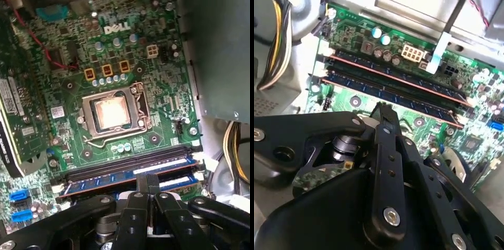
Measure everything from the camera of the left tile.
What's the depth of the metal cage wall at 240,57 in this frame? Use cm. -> Looks like 13.6 centimeters.
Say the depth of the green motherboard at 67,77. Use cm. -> That's 21.9 centimeters.
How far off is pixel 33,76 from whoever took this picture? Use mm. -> Depth: 212 millimeters.
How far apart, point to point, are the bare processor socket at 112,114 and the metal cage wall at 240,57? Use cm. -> I'd say 12.7 centimeters.
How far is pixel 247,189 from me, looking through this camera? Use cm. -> Around 23.7 centimeters.
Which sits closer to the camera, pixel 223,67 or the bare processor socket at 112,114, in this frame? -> Pixel 223,67 is nearer.
